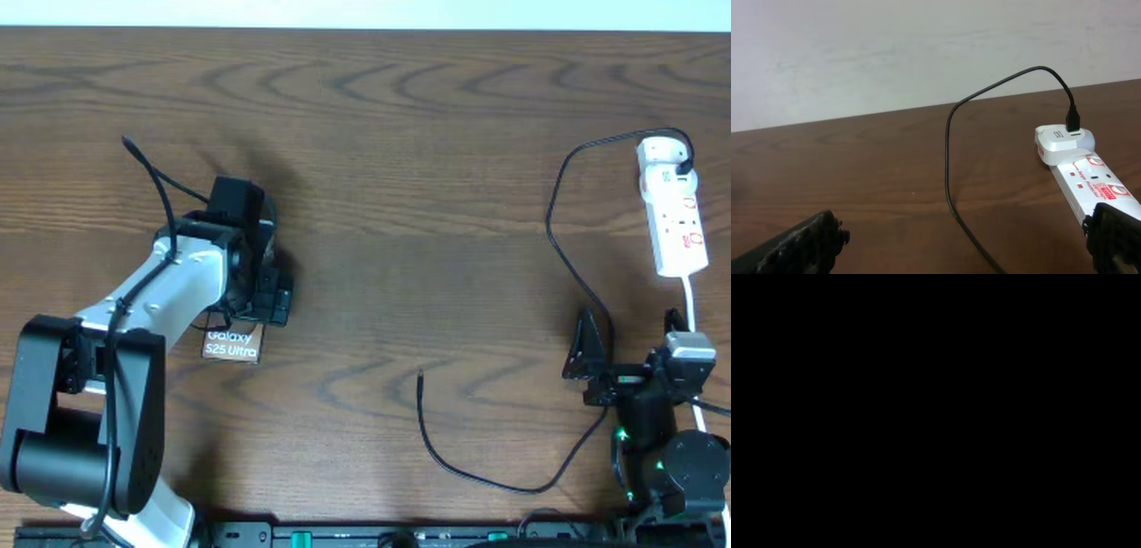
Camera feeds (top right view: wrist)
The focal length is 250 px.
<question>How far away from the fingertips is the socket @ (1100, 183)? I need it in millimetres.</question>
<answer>255</answer>
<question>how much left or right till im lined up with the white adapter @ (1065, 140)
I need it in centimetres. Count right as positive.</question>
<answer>13.6</answer>
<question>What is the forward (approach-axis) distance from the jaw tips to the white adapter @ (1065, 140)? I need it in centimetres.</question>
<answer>22.1</answer>
